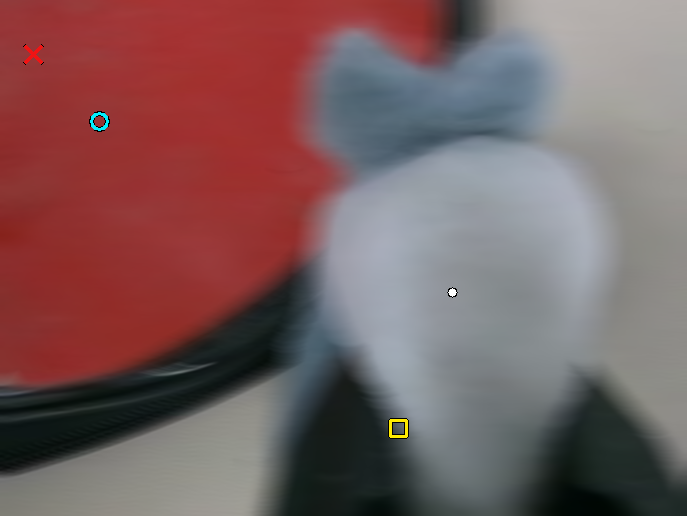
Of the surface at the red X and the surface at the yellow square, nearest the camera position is the surface at the yellow square.
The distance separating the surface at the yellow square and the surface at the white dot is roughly 16 millimetres.
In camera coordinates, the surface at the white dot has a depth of 62 millimetres.
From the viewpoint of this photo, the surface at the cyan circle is 157 millimetres away.
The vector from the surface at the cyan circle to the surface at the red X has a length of 28 millimetres.
